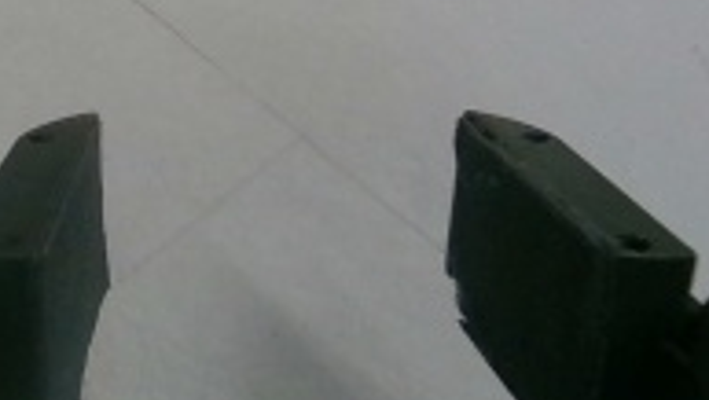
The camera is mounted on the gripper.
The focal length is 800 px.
<question>what is distance of the point at (516, 214) to the camera
Answer in meters.</question>
<answer>about 0.087 meters</answer>
<question>Depth reading at the point at (325, 277)? Answer in meters.</question>
<answer>about 0.151 meters</answer>
<question>0.3 meters — is the point at (483, 9) closer than that to the camera?</question>
<answer>yep</answer>
